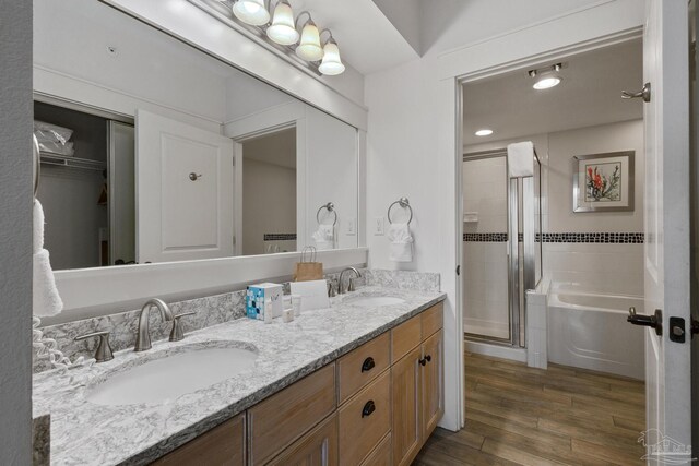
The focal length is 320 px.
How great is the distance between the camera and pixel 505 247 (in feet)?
11.7

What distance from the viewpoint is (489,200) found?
3.58 metres

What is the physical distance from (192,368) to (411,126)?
5.76ft

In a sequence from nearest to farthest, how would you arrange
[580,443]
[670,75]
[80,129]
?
[670,75] → [80,129] → [580,443]

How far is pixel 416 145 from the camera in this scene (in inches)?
80.1

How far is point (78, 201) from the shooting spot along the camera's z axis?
983mm

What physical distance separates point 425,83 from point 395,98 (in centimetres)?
21

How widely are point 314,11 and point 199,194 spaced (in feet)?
3.58

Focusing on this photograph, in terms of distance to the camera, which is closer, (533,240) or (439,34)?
(439,34)

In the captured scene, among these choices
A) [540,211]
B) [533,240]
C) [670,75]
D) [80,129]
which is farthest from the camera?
[540,211]

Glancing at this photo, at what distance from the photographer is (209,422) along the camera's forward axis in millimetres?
636

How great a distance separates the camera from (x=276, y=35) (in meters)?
1.44

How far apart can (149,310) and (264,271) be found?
0.57 m

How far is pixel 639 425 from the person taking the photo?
76.5 inches

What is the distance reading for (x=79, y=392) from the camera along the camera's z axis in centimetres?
74

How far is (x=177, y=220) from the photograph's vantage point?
4.00 feet

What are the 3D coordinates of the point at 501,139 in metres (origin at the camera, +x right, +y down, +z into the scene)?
(1.79, -1.10, 3.80)

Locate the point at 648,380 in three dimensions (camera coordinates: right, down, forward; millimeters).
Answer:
(1163, 574, 1263)

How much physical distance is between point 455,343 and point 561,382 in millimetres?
1248

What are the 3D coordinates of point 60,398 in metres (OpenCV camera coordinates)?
(-0.62, 0.36, 0.70)

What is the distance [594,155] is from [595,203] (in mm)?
514

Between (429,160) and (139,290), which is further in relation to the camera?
(429,160)

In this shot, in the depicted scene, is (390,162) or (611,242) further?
(611,242)
